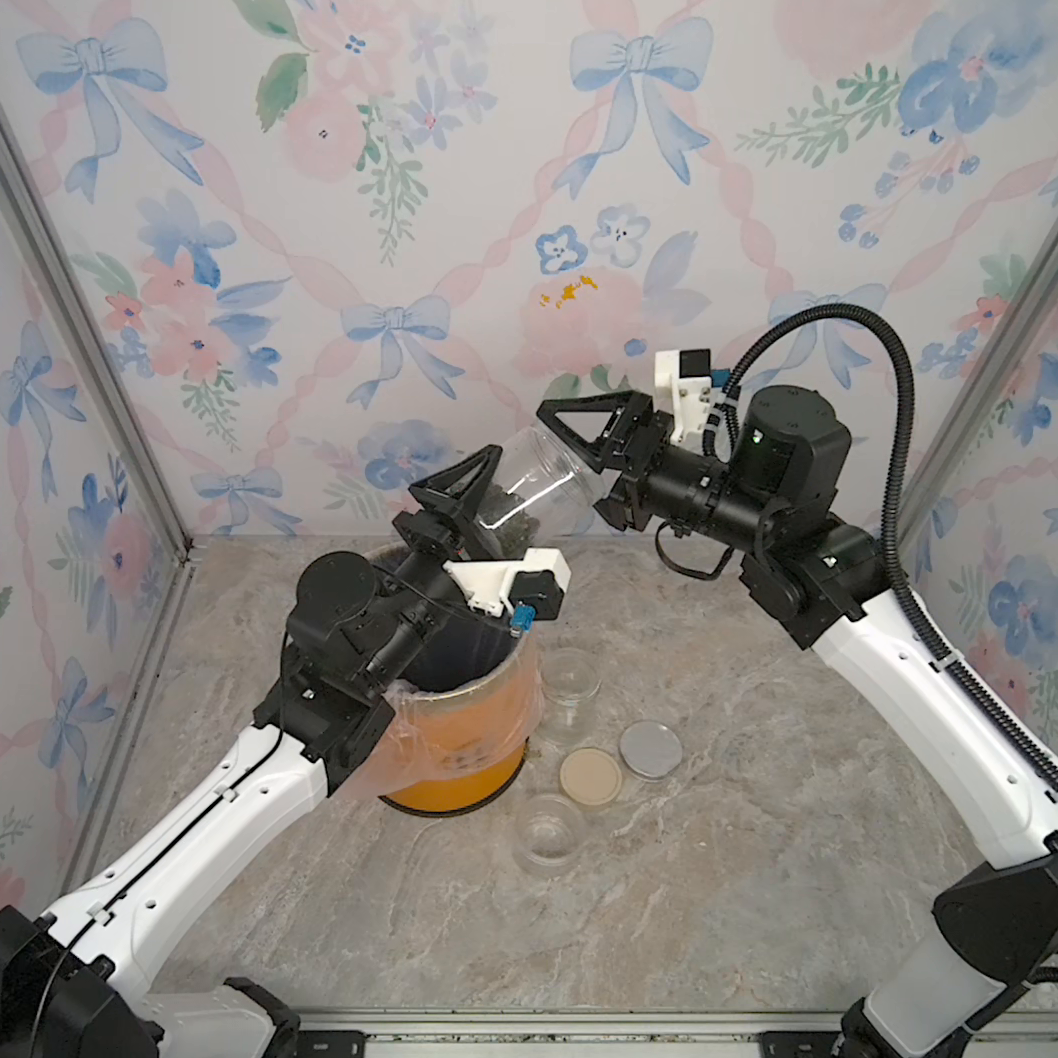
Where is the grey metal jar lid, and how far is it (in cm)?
(646, 749), 99.2 cm
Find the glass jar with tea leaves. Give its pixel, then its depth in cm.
(573, 687), 93.0 cm
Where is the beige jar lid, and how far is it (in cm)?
(591, 775), 95.8 cm
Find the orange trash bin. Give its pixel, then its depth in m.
(467, 792), 0.940 m
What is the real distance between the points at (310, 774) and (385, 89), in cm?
72.1
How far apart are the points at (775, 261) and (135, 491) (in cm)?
95.2
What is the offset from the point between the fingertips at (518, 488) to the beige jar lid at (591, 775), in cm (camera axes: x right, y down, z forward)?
10.4, 31.2, 32.2
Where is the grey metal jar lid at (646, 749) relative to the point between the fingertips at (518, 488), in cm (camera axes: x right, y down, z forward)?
18.2, 28.5, 35.6
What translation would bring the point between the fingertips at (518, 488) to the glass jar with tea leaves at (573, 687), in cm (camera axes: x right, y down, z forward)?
7.8, 19.6, 29.3
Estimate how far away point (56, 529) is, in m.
0.943
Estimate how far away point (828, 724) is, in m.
1.022
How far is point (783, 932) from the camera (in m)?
0.852
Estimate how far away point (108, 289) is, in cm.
93.7
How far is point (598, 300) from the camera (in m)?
0.960
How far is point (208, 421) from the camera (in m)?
1.093
